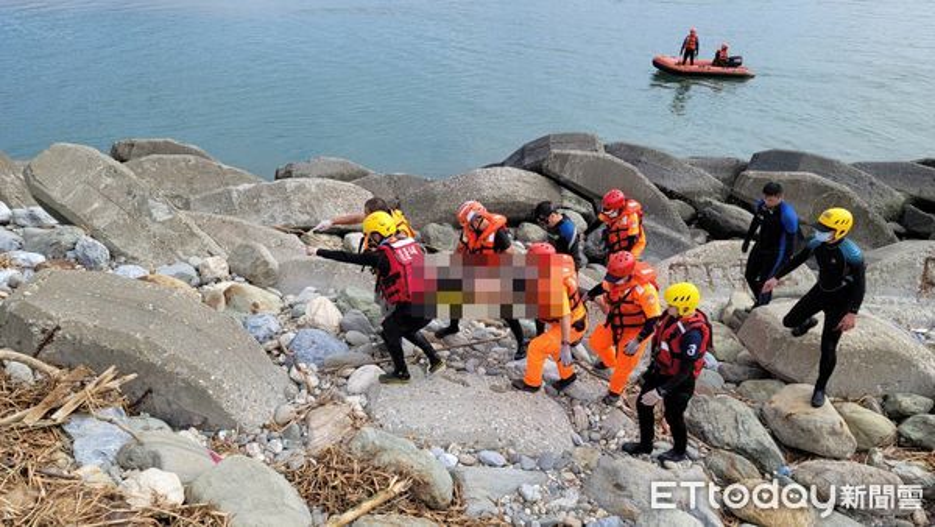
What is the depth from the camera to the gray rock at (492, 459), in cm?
584.0
